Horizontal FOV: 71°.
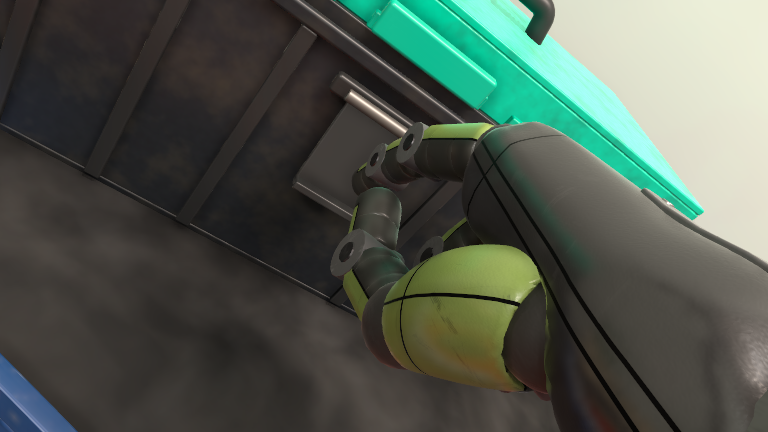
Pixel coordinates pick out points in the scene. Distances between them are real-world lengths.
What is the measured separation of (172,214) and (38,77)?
0.292 feet

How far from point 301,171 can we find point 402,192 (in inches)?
2.22

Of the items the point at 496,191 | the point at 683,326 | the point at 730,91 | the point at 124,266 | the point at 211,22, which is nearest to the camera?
the point at 683,326

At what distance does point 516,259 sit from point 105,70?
0.22 metres

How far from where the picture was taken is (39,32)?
0.23 meters

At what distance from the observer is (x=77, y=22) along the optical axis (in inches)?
9.08

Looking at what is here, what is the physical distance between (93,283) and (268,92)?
11.6 centimetres

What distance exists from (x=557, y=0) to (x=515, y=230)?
1.495 feet

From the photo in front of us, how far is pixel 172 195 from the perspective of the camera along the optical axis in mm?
284

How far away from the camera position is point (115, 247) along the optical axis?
26.0 cm

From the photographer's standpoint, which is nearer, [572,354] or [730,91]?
[572,354]

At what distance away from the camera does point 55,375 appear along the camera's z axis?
206mm

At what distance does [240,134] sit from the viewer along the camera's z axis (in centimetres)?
25.8

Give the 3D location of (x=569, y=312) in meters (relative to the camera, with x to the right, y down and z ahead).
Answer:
(0.029, 0.015, 0.085)

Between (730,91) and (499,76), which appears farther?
(730,91)

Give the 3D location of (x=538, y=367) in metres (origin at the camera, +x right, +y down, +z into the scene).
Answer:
(0.027, 0.026, 0.094)

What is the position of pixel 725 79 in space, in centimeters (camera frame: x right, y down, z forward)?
(29.8, -11.9, 46.9)

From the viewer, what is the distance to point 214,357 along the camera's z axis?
0.835 feet

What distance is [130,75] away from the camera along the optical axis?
24.1 cm

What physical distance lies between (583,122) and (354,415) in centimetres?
18.9

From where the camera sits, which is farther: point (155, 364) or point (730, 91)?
point (730, 91)

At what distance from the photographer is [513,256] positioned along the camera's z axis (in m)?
0.10

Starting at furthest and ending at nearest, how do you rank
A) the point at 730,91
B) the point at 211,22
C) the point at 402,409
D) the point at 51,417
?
the point at 730,91 → the point at 402,409 → the point at 211,22 → the point at 51,417
